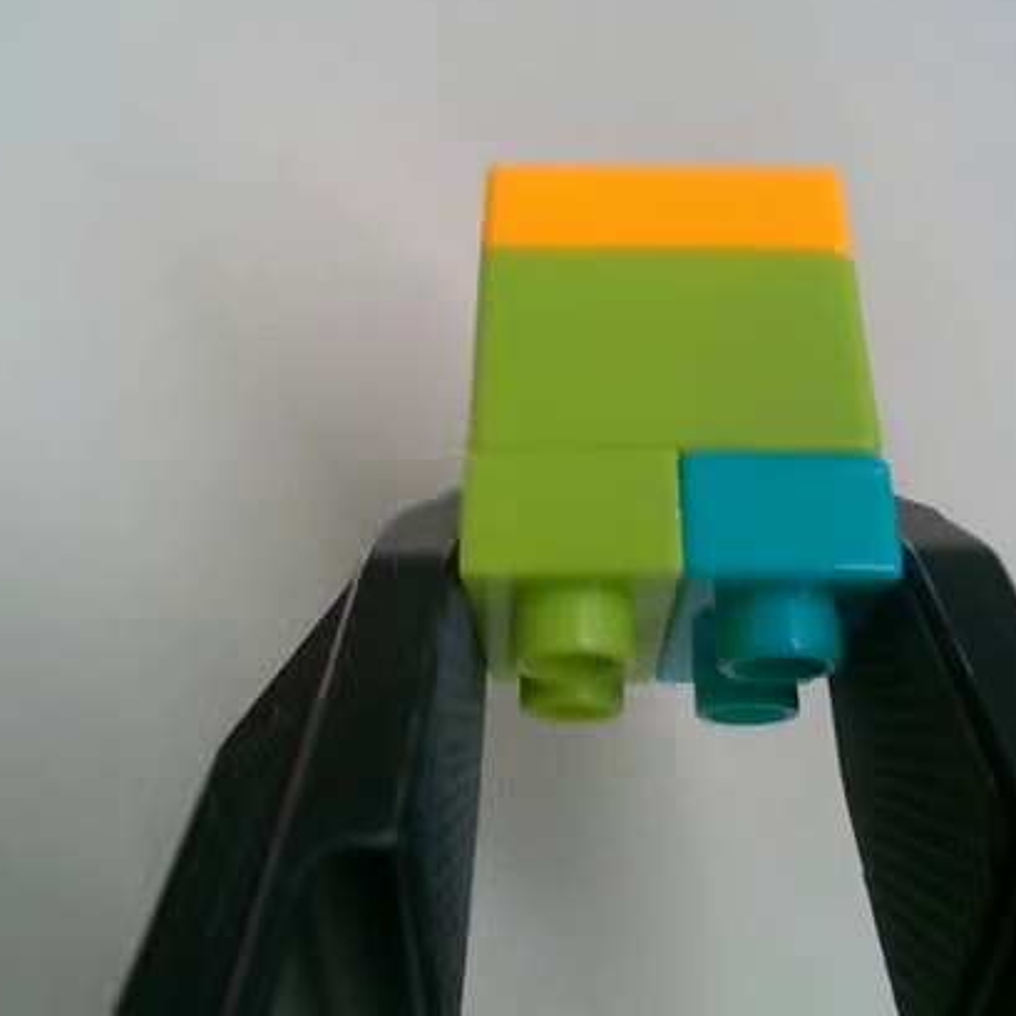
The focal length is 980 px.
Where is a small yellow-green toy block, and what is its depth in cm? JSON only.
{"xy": [572, 537], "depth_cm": 7.2}
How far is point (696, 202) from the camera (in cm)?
8.8
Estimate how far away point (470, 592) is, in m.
0.075
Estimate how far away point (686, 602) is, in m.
0.076
